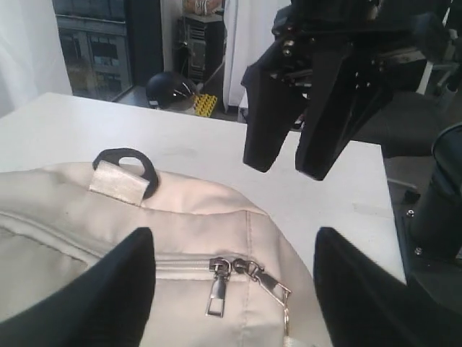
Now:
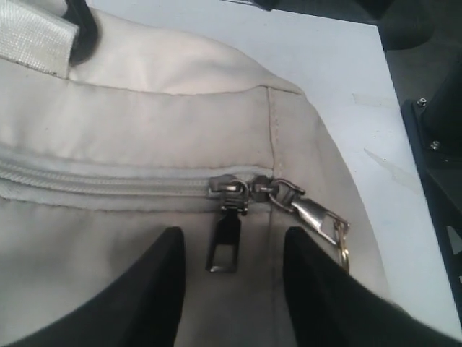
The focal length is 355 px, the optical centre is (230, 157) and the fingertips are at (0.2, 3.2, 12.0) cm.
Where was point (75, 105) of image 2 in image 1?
[143, 220]
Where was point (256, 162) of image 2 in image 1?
[237, 251]
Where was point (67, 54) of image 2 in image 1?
[142, 194]
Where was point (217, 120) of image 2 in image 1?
[216, 226]
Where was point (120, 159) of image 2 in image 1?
[164, 249]
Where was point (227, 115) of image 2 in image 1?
[221, 224]
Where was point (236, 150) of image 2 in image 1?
[223, 244]
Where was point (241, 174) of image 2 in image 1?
[228, 257]
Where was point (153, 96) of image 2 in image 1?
[184, 215]
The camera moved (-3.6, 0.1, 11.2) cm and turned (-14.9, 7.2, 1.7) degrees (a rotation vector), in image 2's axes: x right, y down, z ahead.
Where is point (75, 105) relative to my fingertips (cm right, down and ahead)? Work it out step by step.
Match in image 1: (143, 220)
Lens distortion: small
Corrected for the turn = (143, 220) rotated by (14.9, -7.2, -1.7) degrees = (96, 131)
Shift in y = 131 - 105 = 26 px
Pixels from centre = 131 - 157 = -26 px
Depth = (focal length × move down - pixels from centre × move ahead) / shift = (355 × 0.1 - (-26) × 11.2) / 26 = (35.5 - (-291.2)) / 26 = 326.7 / 26 = 12.6 cm
Right of the camera = (x - centre x) × depth / focal length = (75 - 230) × 12.6 / 355 = -5.5 cm
Down from the camera = (y - centre y) × depth / focal length = (105 - 157) × 12.6 / 355 = -1.8 cm
Offset = (right, down, depth) - fingertips = (-5.5, -1.8, 12.6) - (0.2, 3.2, 12.0) = (-5.7, -5.0, 0.6) cm
Between the fingers? no
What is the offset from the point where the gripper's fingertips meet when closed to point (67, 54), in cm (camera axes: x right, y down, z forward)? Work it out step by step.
Match in image 1: (142, 194)
Lens distortion: small
Corrected for the turn = (142, 194) rotated by (14.9, -7.2, -1.7) degrees = (92, 104)
Shift in y = 104 - 54 = 50 px
Pixels from centre = 104 - 157 = -53 px
Depth = (focal length × move down - pixels from centre × move ahead) / shift = (355 × 0.1 - (-53) × 11.2) / 50 = (35.5 - (-593.6)) / 50 = 629.1 / 50 = 12.6 cm
Right of the camera = (x - centre x) × depth / focal length = (67 - 230) × 12.6 / 355 = -5.8 cm
Down from the camera = (y - centre y) × depth / focal length = (54 - 157) × 12.6 / 355 = -3.7 cm
Offset = (right, down, depth) - fingertips = (-5.8, -3.7, 12.6) - (0.2, 3.2, 12.0) = (-6.0, -6.9, 0.6) cm
Between the fingers? no
